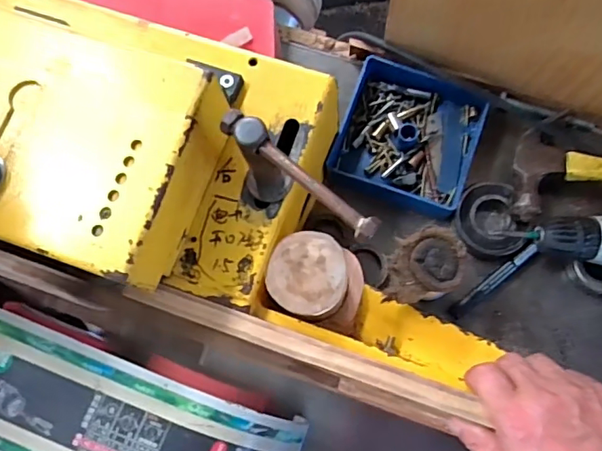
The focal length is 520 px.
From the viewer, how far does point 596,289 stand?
0.505 meters

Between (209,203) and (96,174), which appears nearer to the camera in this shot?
(96,174)

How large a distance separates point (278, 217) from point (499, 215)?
259mm

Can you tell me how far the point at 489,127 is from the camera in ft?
1.815

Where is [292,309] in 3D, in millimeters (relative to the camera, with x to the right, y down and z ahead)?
(-6, 63, 397)

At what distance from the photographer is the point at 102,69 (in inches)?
14.30

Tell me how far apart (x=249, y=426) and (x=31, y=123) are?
25.6cm

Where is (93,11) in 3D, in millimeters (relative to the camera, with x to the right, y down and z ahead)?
(-184, -189, 474)

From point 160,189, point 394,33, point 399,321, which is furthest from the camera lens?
point 394,33

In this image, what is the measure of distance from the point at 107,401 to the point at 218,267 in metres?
0.119

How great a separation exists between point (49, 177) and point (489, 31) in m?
0.402

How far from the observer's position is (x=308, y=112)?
428 mm

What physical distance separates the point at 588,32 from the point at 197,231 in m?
0.375

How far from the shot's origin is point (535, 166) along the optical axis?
1.684 ft

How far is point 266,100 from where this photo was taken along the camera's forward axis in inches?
17.10

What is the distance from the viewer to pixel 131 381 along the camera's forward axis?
370 millimetres

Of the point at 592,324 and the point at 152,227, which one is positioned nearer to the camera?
the point at 152,227

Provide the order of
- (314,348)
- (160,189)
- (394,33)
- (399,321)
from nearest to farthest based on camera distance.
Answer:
(160,189), (314,348), (399,321), (394,33)

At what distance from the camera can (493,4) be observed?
1.510 ft

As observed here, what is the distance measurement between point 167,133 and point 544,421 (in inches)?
12.12

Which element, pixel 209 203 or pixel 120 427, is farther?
pixel 209 203

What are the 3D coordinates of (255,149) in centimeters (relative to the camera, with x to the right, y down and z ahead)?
(-2.9, -4.8, 33.5)

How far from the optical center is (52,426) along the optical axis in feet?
1.186
